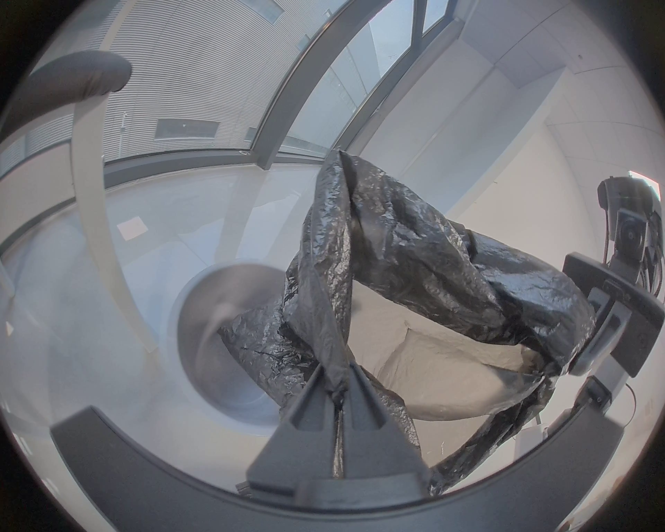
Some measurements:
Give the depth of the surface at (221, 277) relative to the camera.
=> around 24.8 centimeters
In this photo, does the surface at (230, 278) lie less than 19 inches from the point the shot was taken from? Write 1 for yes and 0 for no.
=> 1
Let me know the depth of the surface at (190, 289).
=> around 19.5 centimeters
